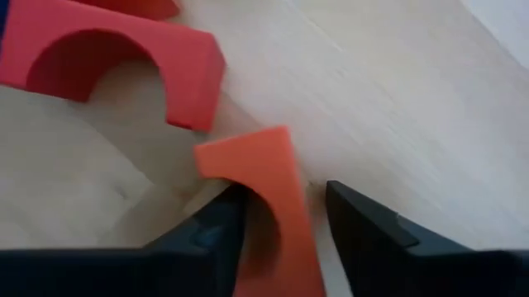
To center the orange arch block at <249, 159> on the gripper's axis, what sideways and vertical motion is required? 1.4 cm left, 2.6 cm up
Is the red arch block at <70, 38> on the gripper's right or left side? left
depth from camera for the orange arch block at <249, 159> 7.4 cm
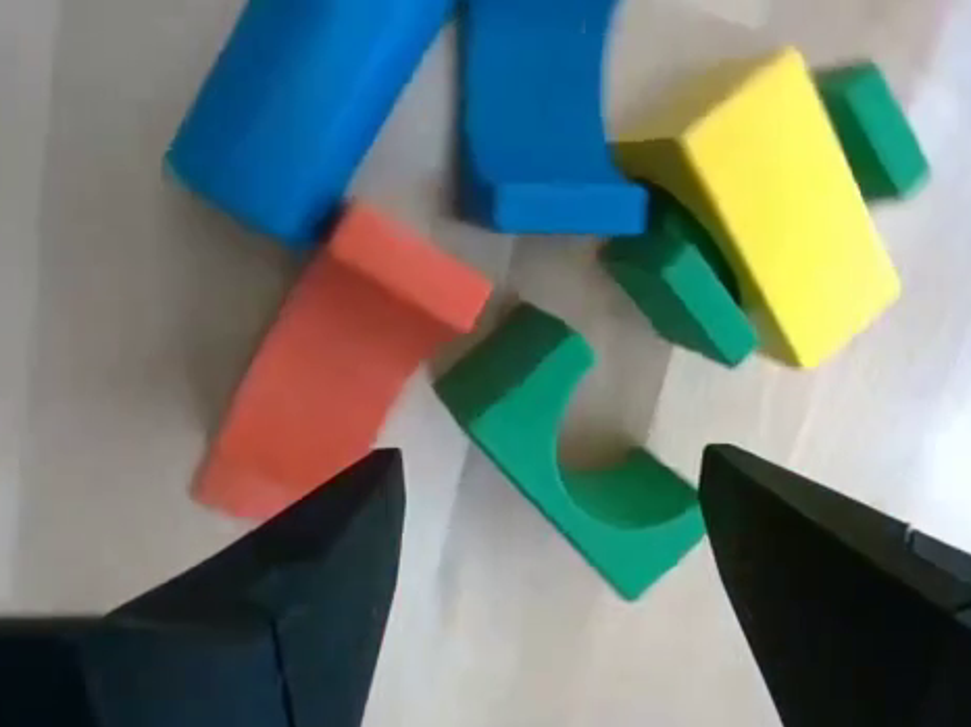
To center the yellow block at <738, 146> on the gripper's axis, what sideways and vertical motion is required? 3.9 cm right, 5.2 cm up
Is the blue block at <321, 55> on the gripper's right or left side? left
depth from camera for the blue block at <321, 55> 10.9 cm
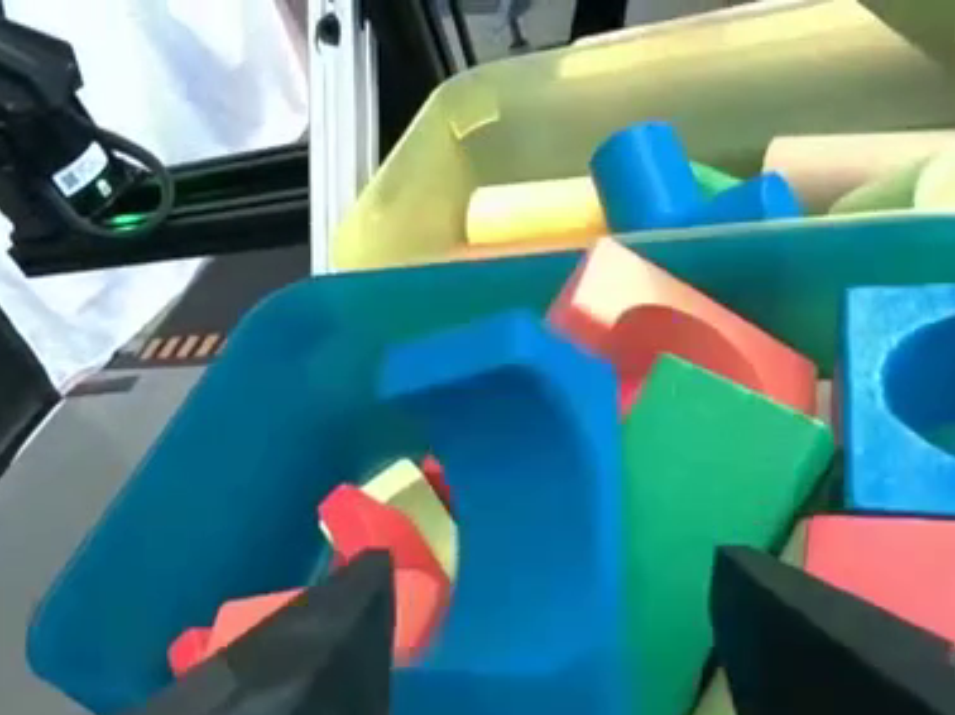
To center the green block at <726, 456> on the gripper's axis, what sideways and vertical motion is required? 3.4 cm right, 0.8 cm up
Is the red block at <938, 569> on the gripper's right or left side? right
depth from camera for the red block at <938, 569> 11.7 cm
